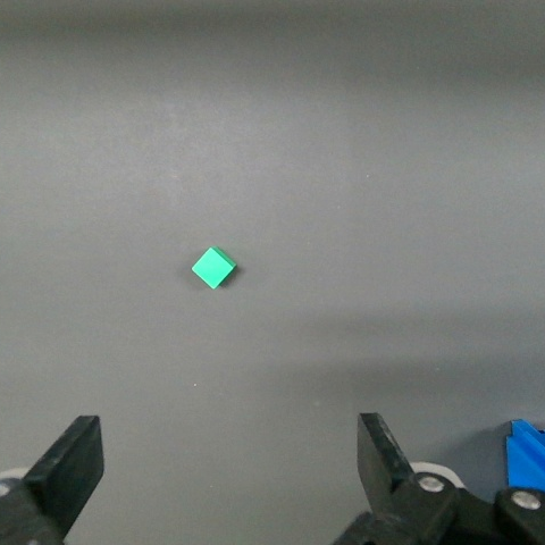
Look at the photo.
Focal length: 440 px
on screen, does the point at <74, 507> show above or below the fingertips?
below
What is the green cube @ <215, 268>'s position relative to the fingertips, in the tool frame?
left: 4.2 centimeters, up: 4.1 centimeters and forward: 36.4 centimeters
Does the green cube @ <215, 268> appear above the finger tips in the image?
yes
